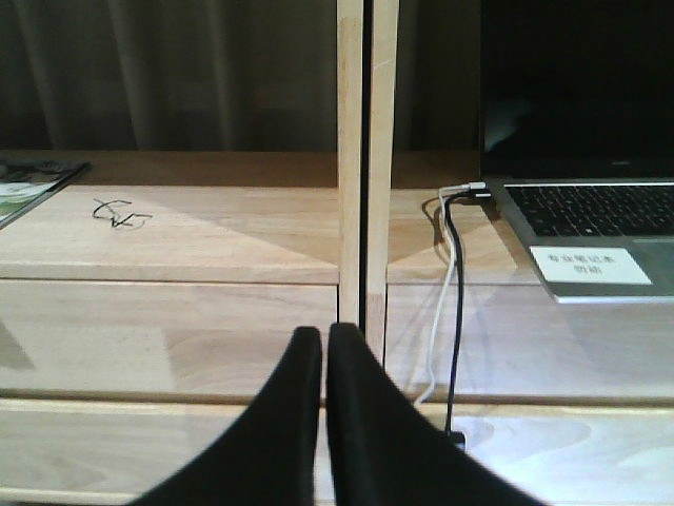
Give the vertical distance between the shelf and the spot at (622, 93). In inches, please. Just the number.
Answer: 3.9
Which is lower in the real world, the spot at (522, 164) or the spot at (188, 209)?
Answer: spot at (188, 209)
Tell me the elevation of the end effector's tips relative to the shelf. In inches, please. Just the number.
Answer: 6.1
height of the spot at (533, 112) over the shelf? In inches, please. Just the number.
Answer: 3.2
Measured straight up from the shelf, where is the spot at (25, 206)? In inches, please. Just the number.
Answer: 0.0
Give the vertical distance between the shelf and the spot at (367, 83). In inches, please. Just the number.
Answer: 6.1
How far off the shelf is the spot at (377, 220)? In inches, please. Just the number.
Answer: 1.7
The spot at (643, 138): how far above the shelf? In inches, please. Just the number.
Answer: 2.1
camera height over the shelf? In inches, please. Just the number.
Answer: 9.3
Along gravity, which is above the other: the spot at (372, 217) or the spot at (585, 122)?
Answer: spot at (585, 122)
